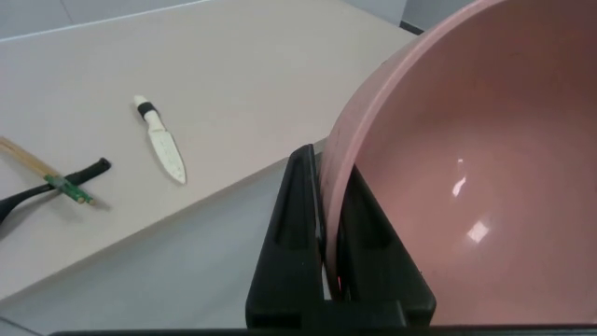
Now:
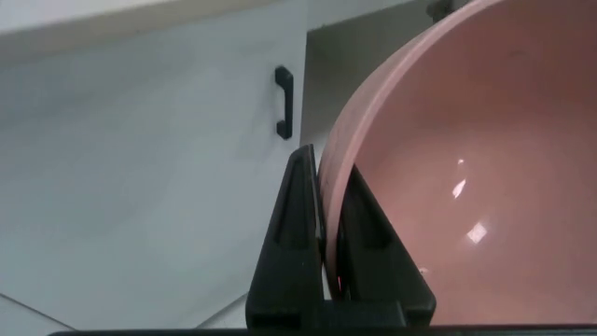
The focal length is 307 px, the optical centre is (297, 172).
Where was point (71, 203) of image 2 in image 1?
[141, 298]
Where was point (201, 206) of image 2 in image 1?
[221, 280]
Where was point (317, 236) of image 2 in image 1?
on the gripper
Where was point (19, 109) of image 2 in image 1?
[125, 262]
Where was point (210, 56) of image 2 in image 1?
[232, 206]
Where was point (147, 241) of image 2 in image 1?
[183, 308]
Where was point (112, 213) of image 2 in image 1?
[164, 297]
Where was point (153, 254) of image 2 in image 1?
[186, 314]
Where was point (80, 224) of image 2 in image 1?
[144, 308]
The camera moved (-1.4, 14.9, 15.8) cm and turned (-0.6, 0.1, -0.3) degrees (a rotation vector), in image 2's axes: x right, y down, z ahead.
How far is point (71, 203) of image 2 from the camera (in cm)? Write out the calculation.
Same point in image 1: (141, 298)
Lens distortion: small
Without the rotation = (141, 298) rotated by (0.6, -0.1, 0.3) degrees = (140, 294)
Disparity in y = 294 - 203 = 91 px
Pixels from centre = 294 - 172 = 122 px
Depth = (focal length * move down - pixels from centre * move ahead) / disparity = (307 * 14.9 - 122 * 15.8) / 91 = (4574.3 - 1927.6) / 91 = 2646.7 / 91 = 29.1 cm
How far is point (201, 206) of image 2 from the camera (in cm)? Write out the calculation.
Same point in image 1: (221, 280)
Lens distortion: small
Without the rotation = (221, 280) rotated by (0.6, -0.1, 0.3) degrees = (220, 276)
Disparity in y = 276 - 206 = 70 px
Pixels from centre = 276 - 172 = 104 px
Depth = (focal length * move down - pixels from centre * move ahead) / disparity = (307 * 14.9 - 104 * 15.8) / 70 = (4574.3 - 1643.2) / 70 = 2931.1 / 70 = 41.9 cm
